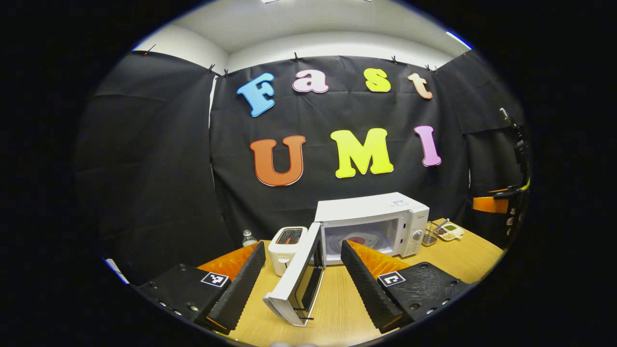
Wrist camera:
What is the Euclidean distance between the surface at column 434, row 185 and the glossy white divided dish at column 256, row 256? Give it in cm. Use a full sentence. I don't see any glossy white divided dish in this image.
Length of the straight line joining the surface at column 267, row 88 and the surface at column 258, row 140? Give it in cm. Use a full sentence. Taking depth into account, the surface at column 267, row 88 and the surface at column 258, row 140 are 38.9 cm apart.
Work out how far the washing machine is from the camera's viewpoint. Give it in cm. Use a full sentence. This image doesn't seem to have a washing machine in it.
Locate the white toaster with one point. column 287, row 247
